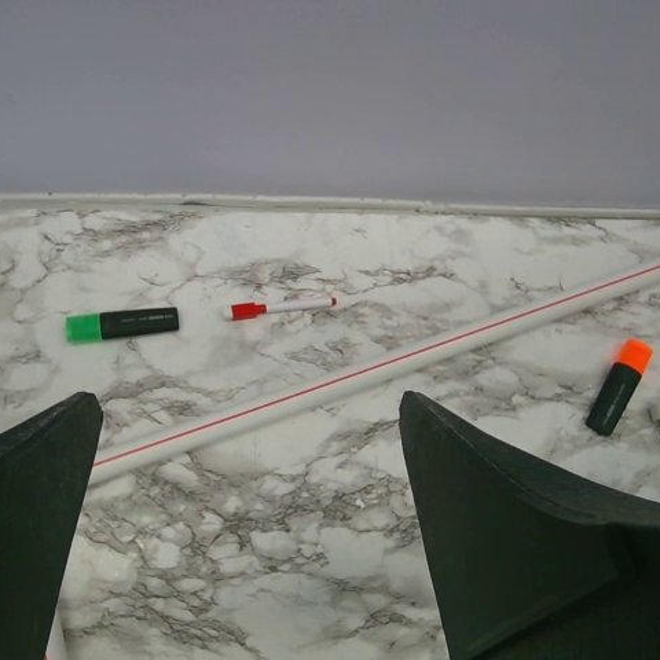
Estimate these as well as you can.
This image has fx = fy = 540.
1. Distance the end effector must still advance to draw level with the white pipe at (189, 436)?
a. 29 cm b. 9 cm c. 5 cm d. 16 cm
d.
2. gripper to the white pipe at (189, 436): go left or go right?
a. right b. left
b.
